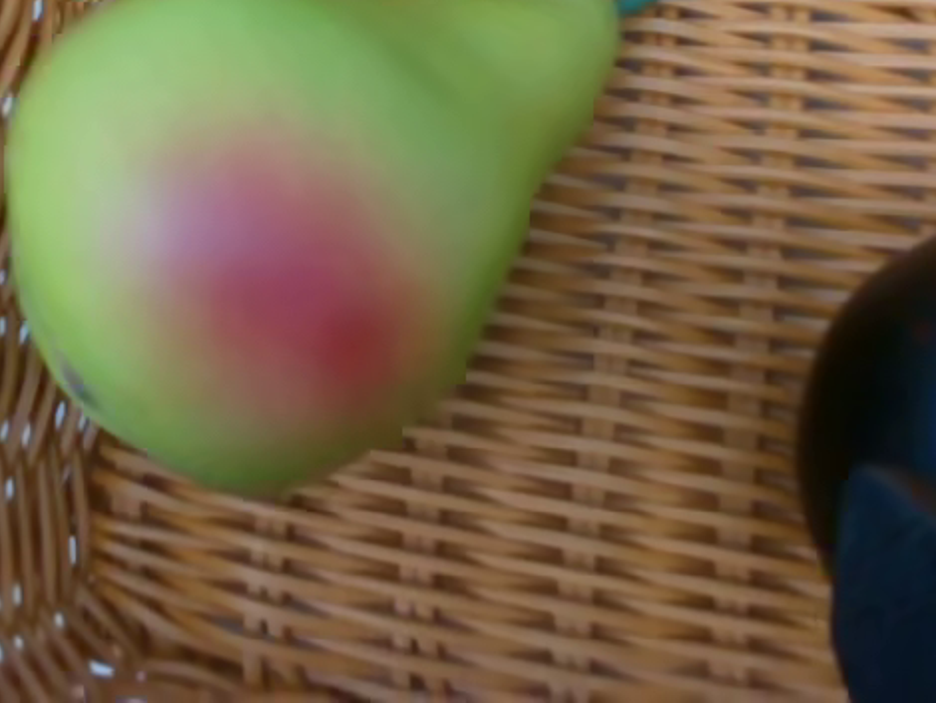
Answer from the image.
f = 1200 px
The direction the orange basket @ column 658, row 504 must move sideways to be horizontally centred in the image is left.
Taking the orange basket @ column 658, row 504 as reference, the dark mangosteen @ column 897, row 355 appears on the right side in the photo.
For the dark mangosteen @ column 897, row 355 versus the orange basket @ column 658, row 504 in the camera frame, the vertical direction is up.
